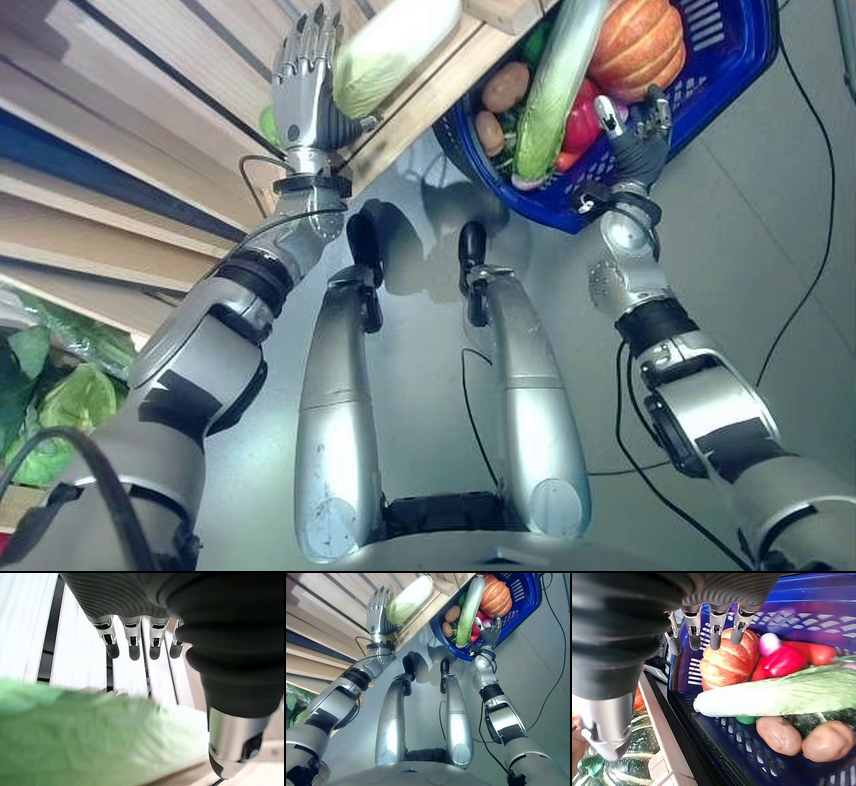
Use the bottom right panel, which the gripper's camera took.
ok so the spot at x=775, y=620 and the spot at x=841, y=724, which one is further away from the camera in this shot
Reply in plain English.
The spot at x=775, y=620 is the farther one.
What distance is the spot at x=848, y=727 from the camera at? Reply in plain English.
It's 222 mm away.
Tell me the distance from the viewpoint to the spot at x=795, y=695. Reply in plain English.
Roughly 237 mm from the viewpoint.
